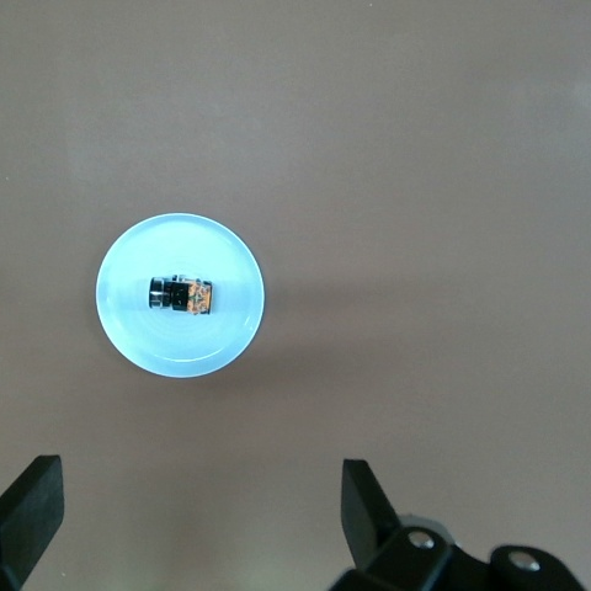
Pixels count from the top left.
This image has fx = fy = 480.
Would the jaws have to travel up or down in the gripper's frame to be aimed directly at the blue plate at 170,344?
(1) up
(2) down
2
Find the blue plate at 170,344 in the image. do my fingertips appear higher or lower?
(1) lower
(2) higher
1
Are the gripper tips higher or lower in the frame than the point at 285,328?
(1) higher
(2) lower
2
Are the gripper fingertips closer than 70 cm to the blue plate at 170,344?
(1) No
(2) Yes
2
